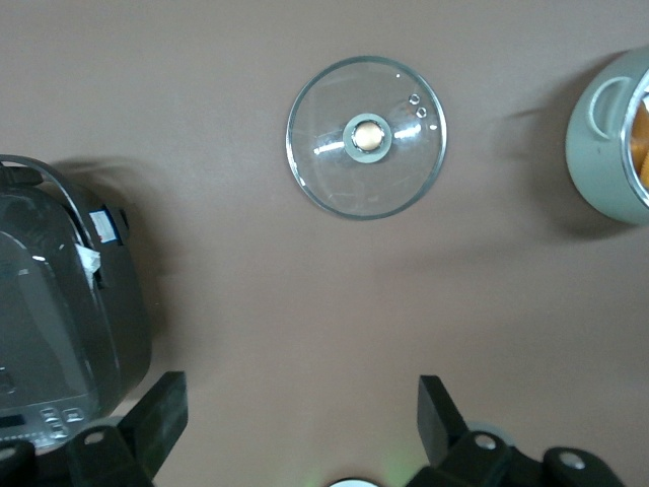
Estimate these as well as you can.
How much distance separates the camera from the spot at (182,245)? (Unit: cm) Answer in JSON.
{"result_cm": 63.7}
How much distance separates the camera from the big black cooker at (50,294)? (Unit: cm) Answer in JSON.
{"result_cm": 46.5}
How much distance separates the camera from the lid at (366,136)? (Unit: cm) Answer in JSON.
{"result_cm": 55.0}
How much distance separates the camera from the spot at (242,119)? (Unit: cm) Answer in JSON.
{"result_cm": 59.8}
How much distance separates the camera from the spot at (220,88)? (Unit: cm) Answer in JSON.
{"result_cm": 59.1}
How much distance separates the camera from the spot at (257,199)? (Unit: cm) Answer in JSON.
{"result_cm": 62.0}
